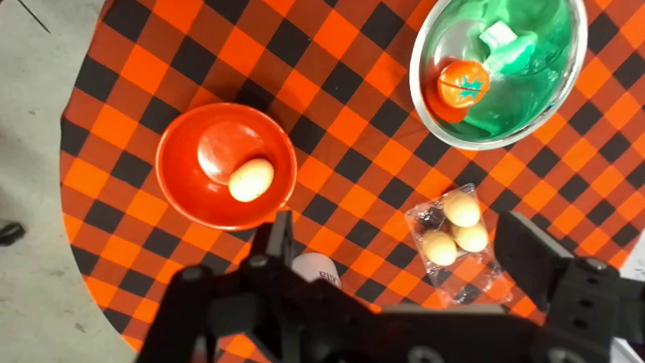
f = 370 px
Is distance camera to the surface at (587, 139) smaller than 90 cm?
Yes.
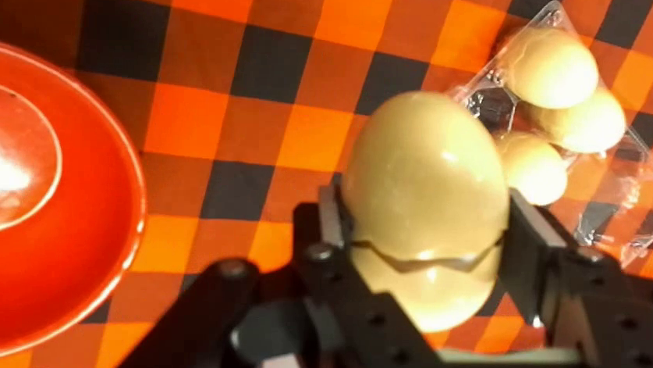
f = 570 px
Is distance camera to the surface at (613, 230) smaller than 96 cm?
Yes.
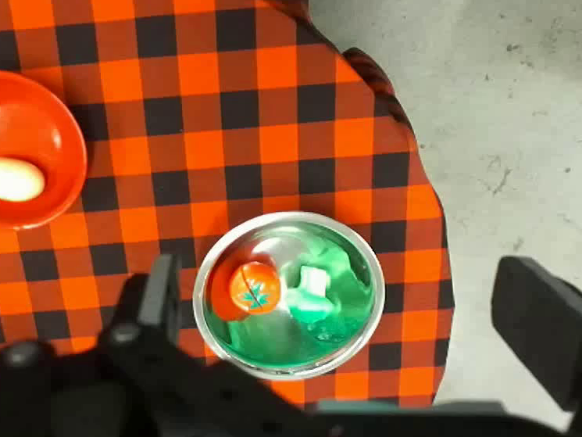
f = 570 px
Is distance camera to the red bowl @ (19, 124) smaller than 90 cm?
Yes.
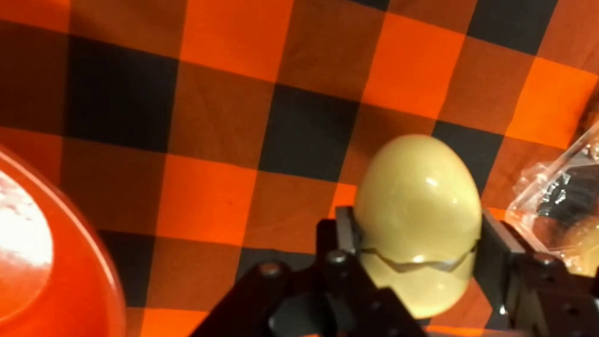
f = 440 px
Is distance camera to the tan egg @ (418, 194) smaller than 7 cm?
No.
